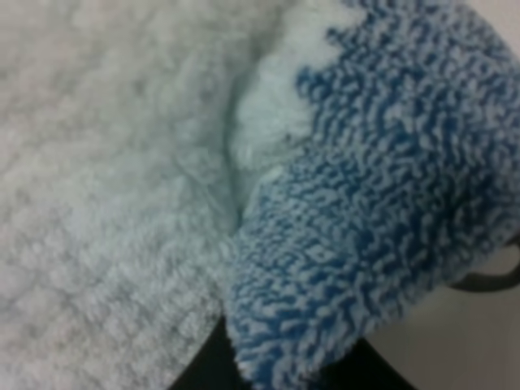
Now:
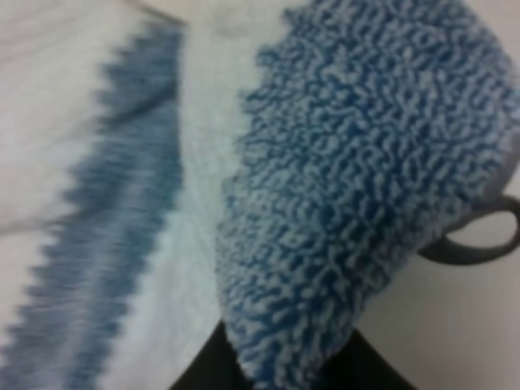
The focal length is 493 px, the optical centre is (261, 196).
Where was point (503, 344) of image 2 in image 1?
out of view
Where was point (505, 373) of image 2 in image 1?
out of view
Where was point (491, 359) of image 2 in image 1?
out of view
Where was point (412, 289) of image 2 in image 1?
out of view
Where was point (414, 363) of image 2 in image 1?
out of view
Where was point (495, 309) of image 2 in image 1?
out of view
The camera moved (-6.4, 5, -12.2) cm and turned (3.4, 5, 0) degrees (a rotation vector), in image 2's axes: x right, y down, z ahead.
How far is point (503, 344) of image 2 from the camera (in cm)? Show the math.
Match in image 1: out of view, so can't triangulate
Depth ≈ 28.9 cm
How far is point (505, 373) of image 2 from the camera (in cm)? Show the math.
Match in image 1: out of view, so can't triangulate
Depth ≈ 29.4 cm
